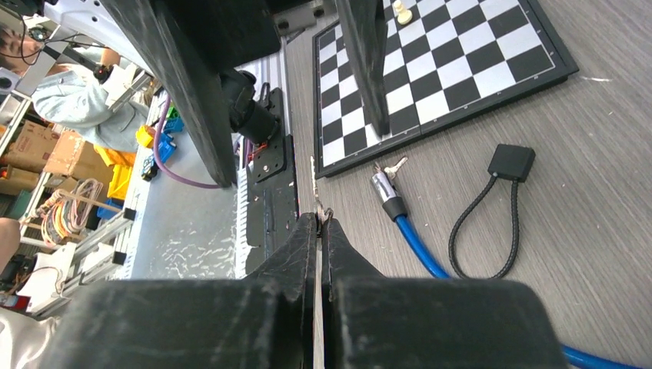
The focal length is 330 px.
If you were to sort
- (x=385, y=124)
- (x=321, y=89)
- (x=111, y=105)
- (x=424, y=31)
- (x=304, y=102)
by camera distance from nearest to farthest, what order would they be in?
(x=385, y=124), (x=424, y=31), (x=321, y=89), (x=304, y=102), (x=111, y=105)

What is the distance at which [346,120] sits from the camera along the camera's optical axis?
0.476 meters

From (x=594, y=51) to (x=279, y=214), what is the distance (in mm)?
425

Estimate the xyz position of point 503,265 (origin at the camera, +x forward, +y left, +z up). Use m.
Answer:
(0.302, -0.161, -0.073)

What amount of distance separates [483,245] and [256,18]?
11.04 inches

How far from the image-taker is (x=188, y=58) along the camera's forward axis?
0.134 meters

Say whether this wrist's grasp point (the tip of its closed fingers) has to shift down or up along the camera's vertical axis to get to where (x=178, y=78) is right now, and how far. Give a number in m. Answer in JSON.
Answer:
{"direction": "up", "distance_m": 0.057}

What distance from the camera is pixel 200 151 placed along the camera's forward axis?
0.130 m

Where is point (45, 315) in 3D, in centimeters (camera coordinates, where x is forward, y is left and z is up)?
(89.8, 77.0, -35.5)

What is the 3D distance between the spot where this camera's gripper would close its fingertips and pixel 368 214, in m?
0.270

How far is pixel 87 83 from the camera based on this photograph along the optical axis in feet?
4.796

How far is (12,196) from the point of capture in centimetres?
329.7

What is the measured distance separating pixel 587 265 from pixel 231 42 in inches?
12.17

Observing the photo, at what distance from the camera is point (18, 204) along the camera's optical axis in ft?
10.763

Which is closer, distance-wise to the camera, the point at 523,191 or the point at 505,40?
the point at 523,191

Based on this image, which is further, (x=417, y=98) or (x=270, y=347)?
(x=417, y=98)

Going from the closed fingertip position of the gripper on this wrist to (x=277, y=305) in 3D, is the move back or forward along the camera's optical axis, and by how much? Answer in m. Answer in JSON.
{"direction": "back", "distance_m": 0.110}

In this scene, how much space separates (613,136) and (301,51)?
1.756 feet

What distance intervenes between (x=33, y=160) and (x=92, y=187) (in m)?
1.317

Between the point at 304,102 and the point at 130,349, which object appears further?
the point at 304,102

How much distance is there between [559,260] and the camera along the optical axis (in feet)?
0.914

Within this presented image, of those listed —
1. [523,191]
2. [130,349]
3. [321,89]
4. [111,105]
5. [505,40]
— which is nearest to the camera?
[130,349]

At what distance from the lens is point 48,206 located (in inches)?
99.96

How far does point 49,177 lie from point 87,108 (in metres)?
2.220

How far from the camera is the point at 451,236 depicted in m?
0.334

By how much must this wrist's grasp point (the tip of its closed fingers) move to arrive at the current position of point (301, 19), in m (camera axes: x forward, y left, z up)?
(0.025, 0.011, 0.104)

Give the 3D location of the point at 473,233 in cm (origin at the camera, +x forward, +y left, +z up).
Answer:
(33.0, -14.5, -4.8)
